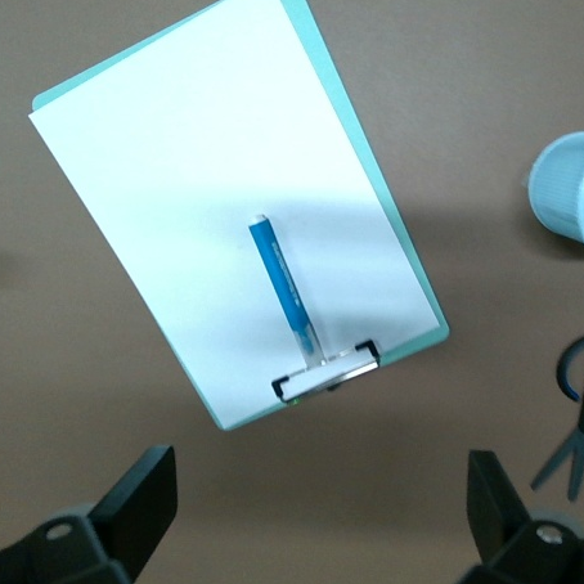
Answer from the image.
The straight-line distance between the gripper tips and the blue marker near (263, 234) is 25.2 cm.
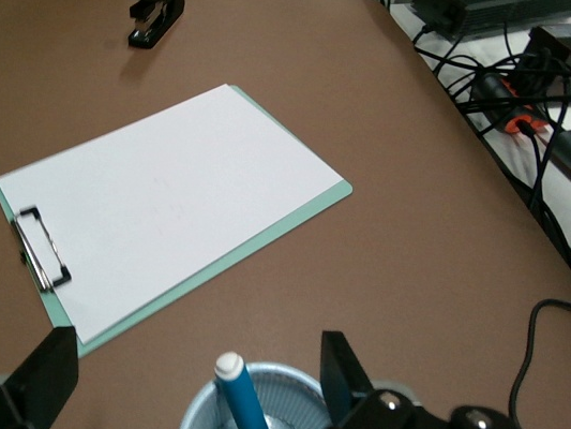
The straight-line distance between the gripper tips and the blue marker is 4.9 cm.
